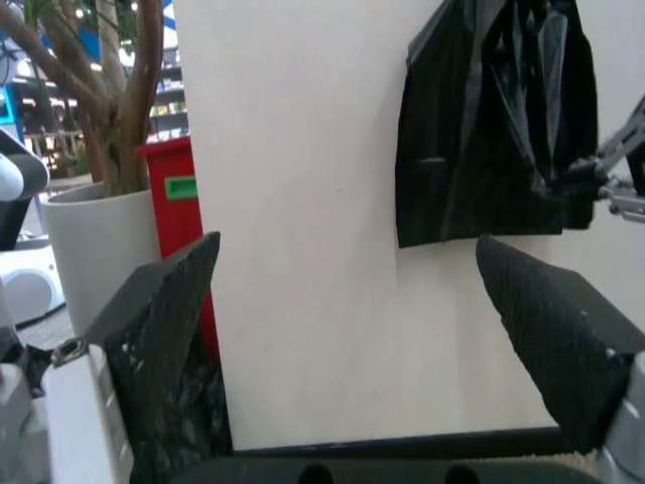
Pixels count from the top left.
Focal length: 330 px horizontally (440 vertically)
So which is further, pixel column 78, row 265 or pixel column 420, row 328? Format: JSON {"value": "pixel column 78, row 265"}
I need to know: is pixel column 268, row 148 nearer the camera than pixel column 316, row 378 is? Format: JSON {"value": true}
Distance from camera to pixel column 508, row 32: does it exceed 100 cm? Format: JSON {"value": false}
Check: pixel column 501, row 343 nearer than 35 cm to camera? Format: JSON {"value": false}
Please tell me the depth of pixel column 303, row 71 as seen from the camera. Use cm. Format: JSON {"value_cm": 58.2}
